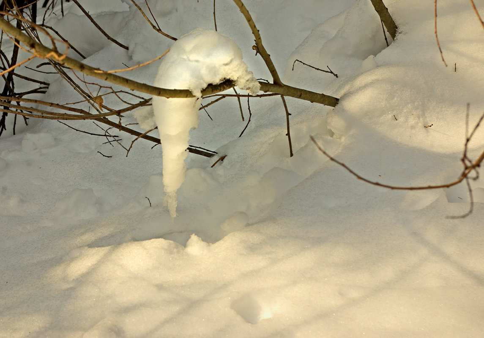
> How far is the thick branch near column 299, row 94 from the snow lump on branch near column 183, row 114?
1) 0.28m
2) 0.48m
1
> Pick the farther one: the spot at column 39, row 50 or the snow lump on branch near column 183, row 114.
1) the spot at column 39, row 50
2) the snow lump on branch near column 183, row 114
2
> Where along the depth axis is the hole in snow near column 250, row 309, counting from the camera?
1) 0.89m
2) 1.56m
1
